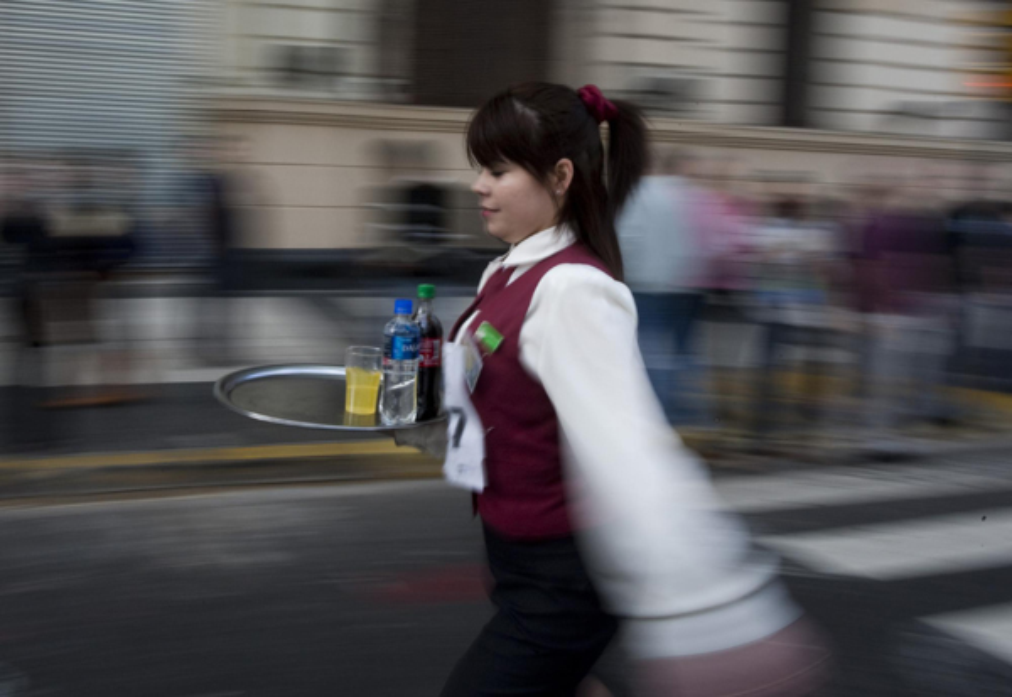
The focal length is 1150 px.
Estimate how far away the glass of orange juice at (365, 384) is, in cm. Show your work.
Edges: (363, 345), (362, 415)
Real span ~ 12.9 cm
Span in the image = sqrt((363 - 362)**2 + (415 - 345)**2) = 70 px
Distance from the camera = focal length * real span / span in the image = 1150 * 12.9 / 70 = 211.9 cm
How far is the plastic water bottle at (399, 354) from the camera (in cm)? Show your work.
Edges: (402, 298), (397, 425)
Real span ~ 22.8 cm
Span in the image = sqrt((402 - 397)**2 + (425 - 298)**2) = 127 px
Distance from the camera = focal length * real span / span in the image = 1150 * 22.8 / 127 = 206.5 cm
